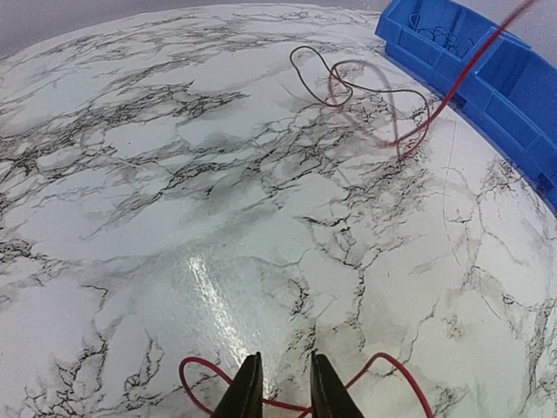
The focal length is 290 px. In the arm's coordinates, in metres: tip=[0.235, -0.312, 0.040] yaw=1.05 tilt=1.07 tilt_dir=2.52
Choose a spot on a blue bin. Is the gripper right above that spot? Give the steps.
Blue bin: pixel (444, 52)
Spot straight below the gripper: (273, 376)
Offset right in the image ≈ 0.195 m
Offset up in the image ≈ 0.315 m
Image right, in the arm's axes = (cos(yaw), sin(yaw)) = (cos(1.05), sin(1.05)) = (0.498, 0.867)
Image up, in the arm's axes = (-sin(yaw), cos(yaw)) = (-0.867, 0.498)
Move = offset right * image right + offset up * image up = 0.195 * (0.498, 0.867) + 0.315 * (-0.867, 0.498) = (-0.176, 0.326) m
Goal = tip + move = (0.235, -0.312) + (-0.176, 0.326) = (0.059, 0.014) m
Length of the move = sqrt((-0.176)^2 + 0.326^2) = 0.370 m
Lined up (within 0.02 m)? 0.370 >= 0.02, so no
